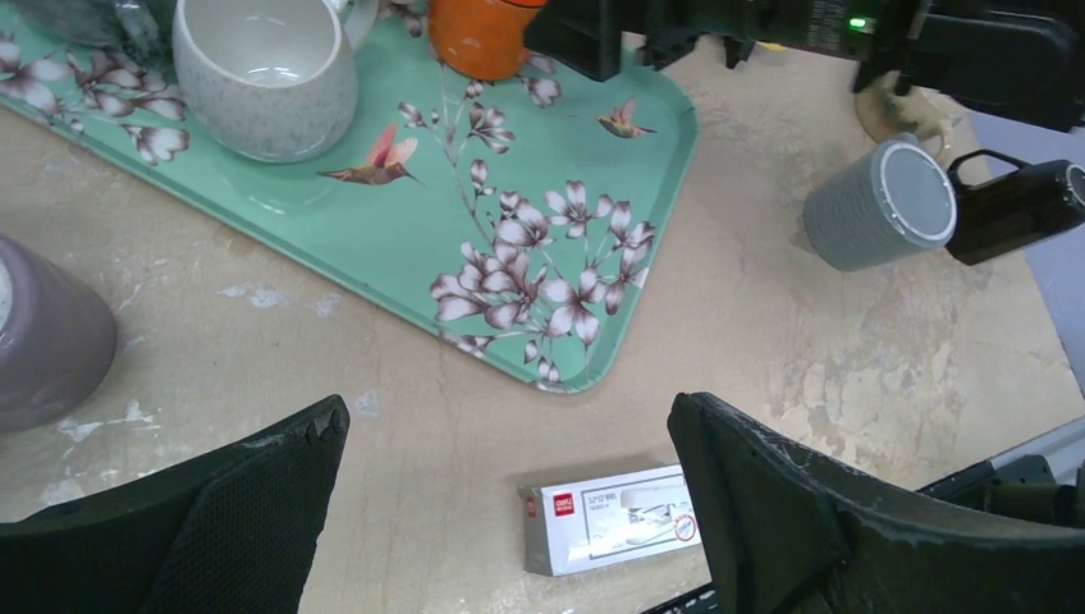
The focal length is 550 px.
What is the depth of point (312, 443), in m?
0.126
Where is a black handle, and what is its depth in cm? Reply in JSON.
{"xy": [982, 152], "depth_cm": 59.6}
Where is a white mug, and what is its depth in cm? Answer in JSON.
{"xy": [261, 50], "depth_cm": 32.5}
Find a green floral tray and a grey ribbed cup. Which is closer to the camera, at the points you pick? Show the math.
Green floral tray: at (480, 211), depth ≈ 40.1 cm
Grey ribbed cup: at (879, 211), depth ≈ 45.6 cm
Compare the depths: 40.1 < 45.6
Closer to the camera: green floral tray
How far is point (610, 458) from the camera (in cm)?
39.6
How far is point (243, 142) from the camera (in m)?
0.312
